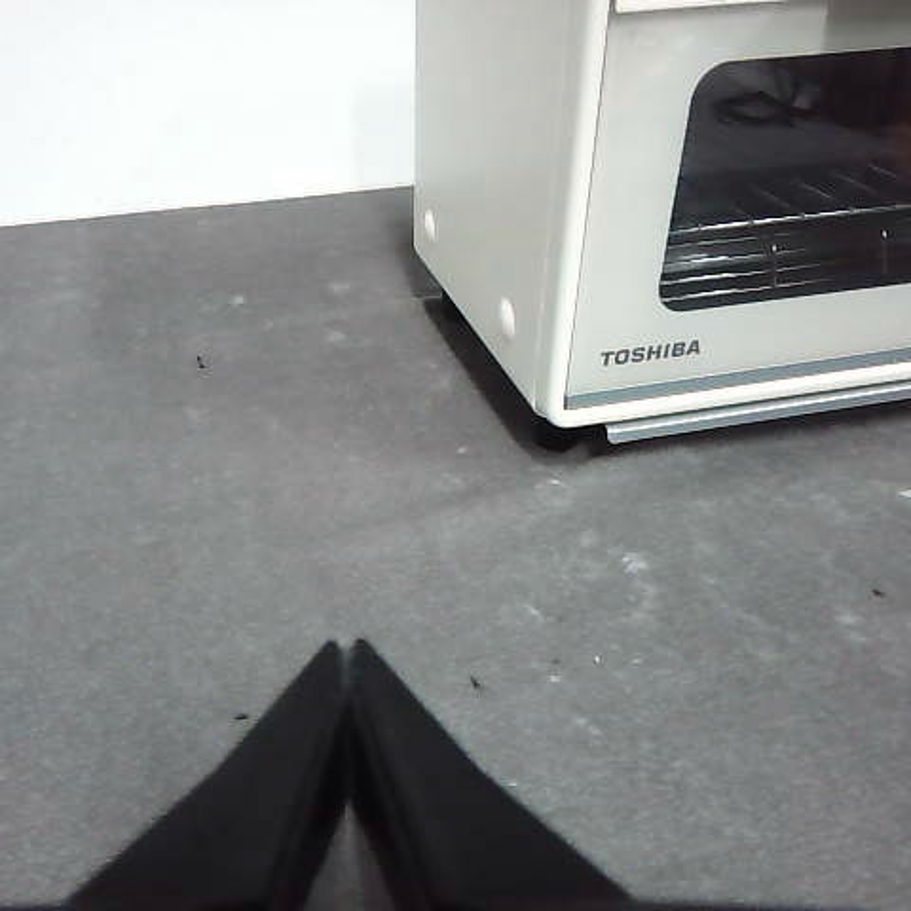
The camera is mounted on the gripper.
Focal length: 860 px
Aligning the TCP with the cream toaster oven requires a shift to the right.
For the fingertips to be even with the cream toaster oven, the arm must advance 22 cm.
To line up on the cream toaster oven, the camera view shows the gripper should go up.
